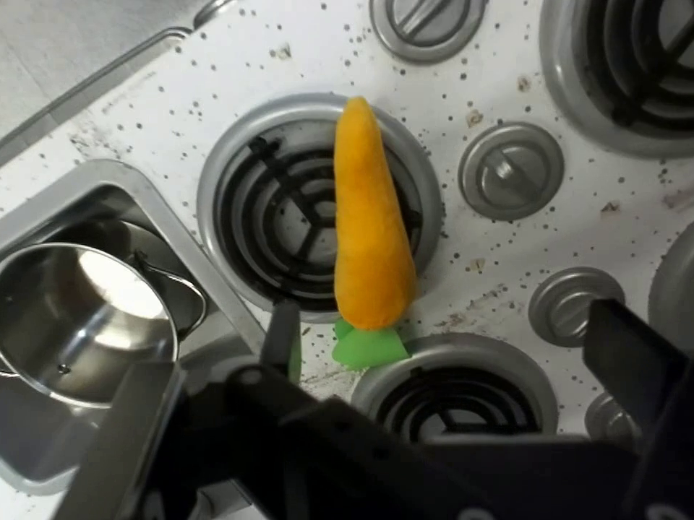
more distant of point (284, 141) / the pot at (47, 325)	pot at (47, 325)
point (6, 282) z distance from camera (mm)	360
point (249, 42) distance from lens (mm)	267
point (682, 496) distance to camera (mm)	73
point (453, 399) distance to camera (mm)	344
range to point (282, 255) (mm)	303
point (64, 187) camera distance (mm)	306
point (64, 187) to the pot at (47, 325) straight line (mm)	147
